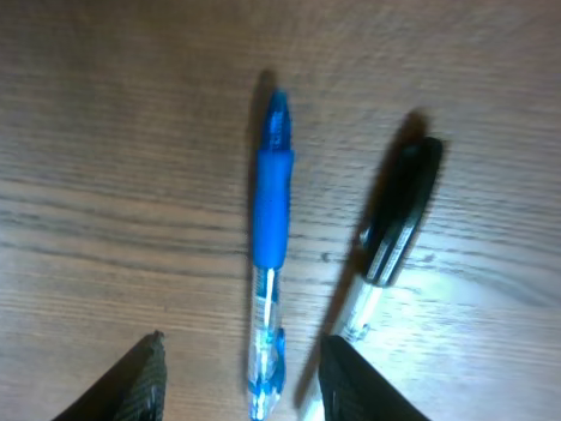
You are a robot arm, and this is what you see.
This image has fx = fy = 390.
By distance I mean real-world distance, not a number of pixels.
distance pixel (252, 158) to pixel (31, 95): 0.072 m.
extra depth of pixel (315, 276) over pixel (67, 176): 0.022 m.
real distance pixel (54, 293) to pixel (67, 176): 0.051 m.
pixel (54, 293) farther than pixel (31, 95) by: 0.031 m.
